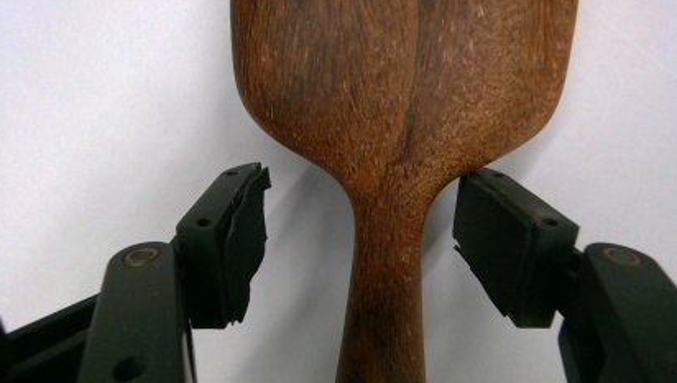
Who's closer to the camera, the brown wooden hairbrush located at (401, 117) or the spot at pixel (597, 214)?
the brown wooden hairbrush located at (401, 117)
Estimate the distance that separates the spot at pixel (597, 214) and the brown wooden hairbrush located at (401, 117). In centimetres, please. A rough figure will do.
8 centimetres
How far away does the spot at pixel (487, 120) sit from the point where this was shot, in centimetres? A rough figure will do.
8 centimetres
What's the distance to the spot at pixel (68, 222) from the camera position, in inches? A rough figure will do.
5 inches
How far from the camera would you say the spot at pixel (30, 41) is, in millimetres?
122 millimetres
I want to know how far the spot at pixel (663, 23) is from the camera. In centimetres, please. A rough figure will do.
12 centimetres
